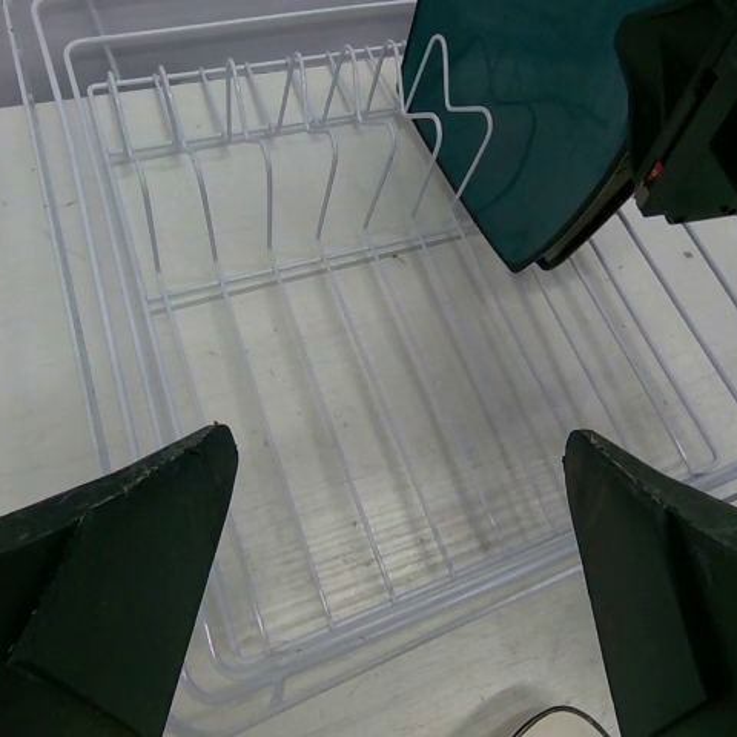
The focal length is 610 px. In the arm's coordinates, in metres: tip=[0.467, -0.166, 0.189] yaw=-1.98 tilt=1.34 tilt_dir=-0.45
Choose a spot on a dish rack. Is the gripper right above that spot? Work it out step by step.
Dish rack: pixel (278, 275)
Where the gripper would land: (345, 556)
Gap right in the picture ≈ -0.050 m
Gap up in the picture ≈ 0.157 m
Picture right, in the arm's axes = (cos(yaw), sin(yaw)) = (cos(-1.98), sin(-1.98)) = (-0.398, -0.917)
Picture up, in the arm's axes = (-sin(yaw), cos(yaw)) = (0.917, -0.398)
Move = gap right * picture right + gap up * picture up = -0.050 * (-0.398, -0.917) + 0.157 * (0.917, -0.398) = (0.164, -0.017) m
Goal = tip + move = (0.467, -0.166) + (0.164, -0.017) = (0.631, -0.183) m
Distance to move = sqrt(0.164^2 + (-0.017)^2) = 0.165 m
Lined up (within 0.02 m)? 0.165 >= 0.02, so no
